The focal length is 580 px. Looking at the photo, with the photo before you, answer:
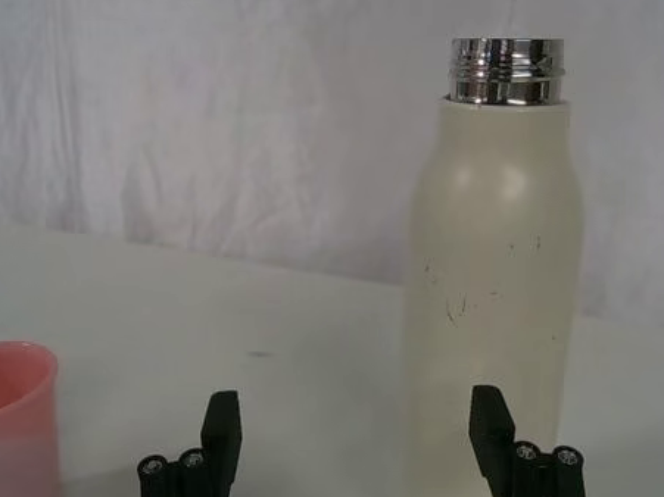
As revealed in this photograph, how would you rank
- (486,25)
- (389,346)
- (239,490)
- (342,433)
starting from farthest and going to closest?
(486,25) → (389,346) → (342,433) → (239,490)

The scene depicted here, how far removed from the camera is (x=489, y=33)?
1.688 ft

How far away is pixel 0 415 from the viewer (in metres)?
0.233

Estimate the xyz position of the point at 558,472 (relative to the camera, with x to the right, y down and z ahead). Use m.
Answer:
(0.056, 0.056, 0.146)

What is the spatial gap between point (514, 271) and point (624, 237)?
1.263 ft

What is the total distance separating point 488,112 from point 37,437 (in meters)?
0.230

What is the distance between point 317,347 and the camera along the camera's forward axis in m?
0.454

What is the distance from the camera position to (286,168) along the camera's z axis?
24.99 inches

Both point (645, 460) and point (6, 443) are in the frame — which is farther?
point (645, 460)

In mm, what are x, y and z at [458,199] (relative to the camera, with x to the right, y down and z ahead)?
(44, -17, 203)

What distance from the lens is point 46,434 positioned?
0.260 m

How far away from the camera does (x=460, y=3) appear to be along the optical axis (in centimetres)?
51.7

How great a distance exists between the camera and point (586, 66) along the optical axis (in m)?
0.495

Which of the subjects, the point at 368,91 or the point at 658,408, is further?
the point at 368,91

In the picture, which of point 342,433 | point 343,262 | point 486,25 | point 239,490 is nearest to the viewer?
point 239,490

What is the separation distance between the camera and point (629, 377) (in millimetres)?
416

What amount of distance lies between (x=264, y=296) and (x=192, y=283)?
79 mm

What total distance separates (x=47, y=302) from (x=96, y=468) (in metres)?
0.256

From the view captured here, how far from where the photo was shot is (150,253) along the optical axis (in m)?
0.650

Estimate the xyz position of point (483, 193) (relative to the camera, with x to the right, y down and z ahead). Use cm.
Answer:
(5.2, -1.9, 19.9)

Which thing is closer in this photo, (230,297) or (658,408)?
(658,408)

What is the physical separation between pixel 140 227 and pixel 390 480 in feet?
1.727

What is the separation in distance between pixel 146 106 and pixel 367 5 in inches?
11.60
